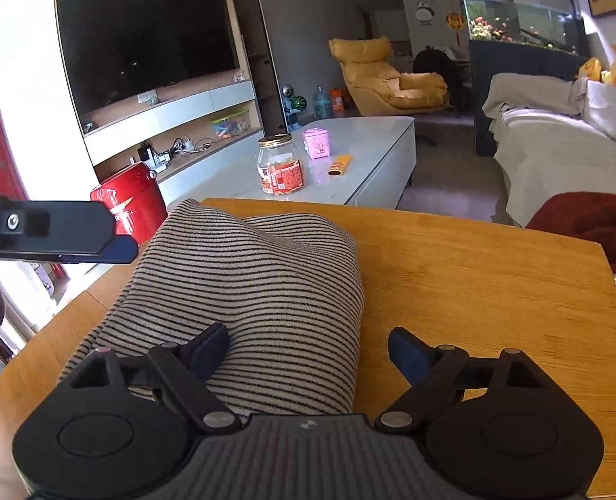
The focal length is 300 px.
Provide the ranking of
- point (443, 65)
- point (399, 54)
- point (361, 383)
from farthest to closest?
point (399, 54) → point (443, 65) → point (361, 383)

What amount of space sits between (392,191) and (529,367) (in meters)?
1.018

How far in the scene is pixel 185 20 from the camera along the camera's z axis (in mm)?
1743

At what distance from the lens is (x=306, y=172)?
0.849 meters

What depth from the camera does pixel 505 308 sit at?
7.39 inches

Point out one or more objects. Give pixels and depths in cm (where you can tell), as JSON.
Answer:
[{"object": "striped garment", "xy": [256, 284]}, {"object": "red stool", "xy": [126, 196], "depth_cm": 82.4}]

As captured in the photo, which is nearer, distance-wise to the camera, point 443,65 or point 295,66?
point 443,65

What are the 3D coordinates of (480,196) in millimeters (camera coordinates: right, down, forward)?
(898, -286, 1365)

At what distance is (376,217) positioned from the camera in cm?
33.0

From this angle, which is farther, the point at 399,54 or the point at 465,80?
the point at 399,54

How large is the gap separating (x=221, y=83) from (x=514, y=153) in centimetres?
235.6

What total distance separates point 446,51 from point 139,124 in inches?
148.07

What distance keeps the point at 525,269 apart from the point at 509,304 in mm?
52

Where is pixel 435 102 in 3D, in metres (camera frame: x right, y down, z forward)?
(0.950, -1.113, 1.910)

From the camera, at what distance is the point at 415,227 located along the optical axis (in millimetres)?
300

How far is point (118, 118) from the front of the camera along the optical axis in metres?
1.608

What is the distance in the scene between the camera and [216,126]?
2471mm

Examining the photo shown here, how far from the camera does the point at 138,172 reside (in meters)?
0.849
